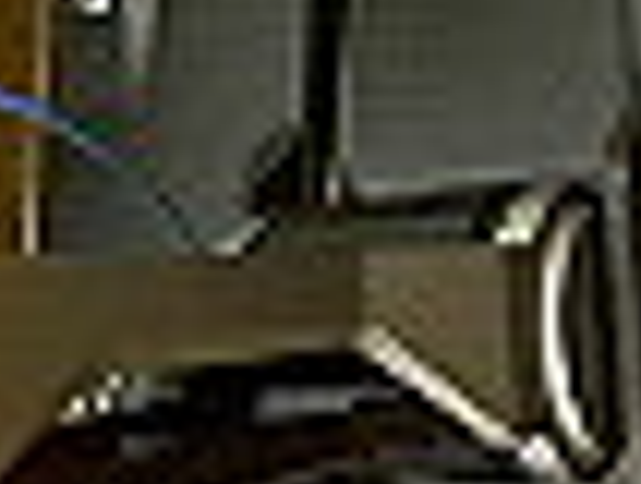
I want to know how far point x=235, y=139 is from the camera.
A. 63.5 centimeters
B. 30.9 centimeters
A
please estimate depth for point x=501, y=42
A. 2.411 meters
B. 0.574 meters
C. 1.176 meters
B
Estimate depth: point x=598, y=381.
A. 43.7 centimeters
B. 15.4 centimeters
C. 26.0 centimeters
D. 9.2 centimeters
A
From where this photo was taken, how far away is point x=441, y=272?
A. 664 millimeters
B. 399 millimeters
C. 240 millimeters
B
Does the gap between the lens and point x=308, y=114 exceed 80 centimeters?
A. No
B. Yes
A
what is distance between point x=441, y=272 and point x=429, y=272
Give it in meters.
0.006 meters.
